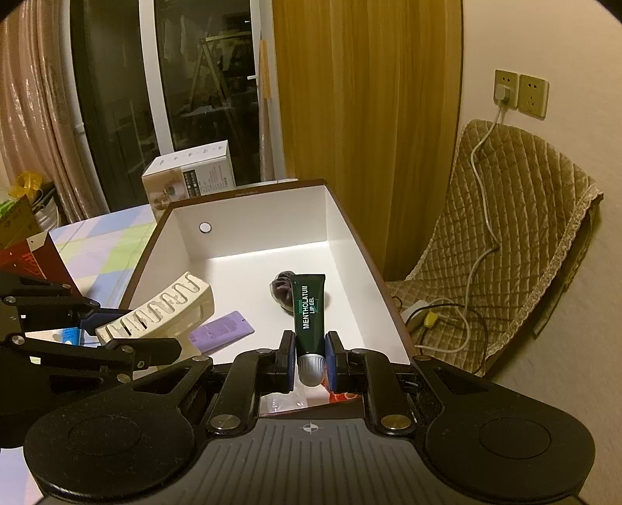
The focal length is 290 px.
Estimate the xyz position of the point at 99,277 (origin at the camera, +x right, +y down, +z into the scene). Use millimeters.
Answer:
(-417, 17, 468)

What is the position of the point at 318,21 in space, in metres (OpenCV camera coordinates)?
(0.020, -0.570, 0.488)

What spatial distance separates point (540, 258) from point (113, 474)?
24.48 inches

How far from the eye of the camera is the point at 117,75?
1.216m

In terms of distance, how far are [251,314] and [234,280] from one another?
0.258 ft

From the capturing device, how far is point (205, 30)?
1.229 metres

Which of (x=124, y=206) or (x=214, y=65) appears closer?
(x=214, y=65)

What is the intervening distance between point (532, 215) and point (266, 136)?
1.278 metres

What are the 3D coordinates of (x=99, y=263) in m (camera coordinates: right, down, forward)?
(-0.449, -0.012, 0.504)

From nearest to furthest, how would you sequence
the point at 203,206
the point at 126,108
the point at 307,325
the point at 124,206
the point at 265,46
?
1. the point at 307,325
2. the point at 203,206
3. the point at 265,46
4. the point at 126,108
5. the point at 124,206

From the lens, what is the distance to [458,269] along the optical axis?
0.707 meters

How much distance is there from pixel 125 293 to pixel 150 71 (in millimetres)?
1633

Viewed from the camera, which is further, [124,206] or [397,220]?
[124,206]

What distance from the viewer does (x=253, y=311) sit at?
0.388 m

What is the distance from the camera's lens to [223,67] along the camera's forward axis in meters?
1.421

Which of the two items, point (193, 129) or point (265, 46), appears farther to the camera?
point (193, 129)

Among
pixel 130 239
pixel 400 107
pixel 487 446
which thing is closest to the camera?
pixel 487 446

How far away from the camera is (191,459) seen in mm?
43

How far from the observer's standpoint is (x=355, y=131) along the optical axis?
682mm

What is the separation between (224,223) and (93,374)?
1.229ft

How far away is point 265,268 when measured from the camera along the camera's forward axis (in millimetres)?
457

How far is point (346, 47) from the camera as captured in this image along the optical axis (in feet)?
1.764

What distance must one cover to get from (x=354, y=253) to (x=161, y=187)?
42.6 cm
